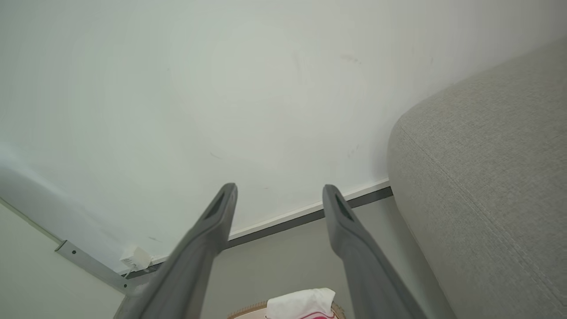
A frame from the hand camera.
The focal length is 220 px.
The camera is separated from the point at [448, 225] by 25 centimeters.
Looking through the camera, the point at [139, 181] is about 70 centimeters away.
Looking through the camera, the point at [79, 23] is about 45 centimeters away.
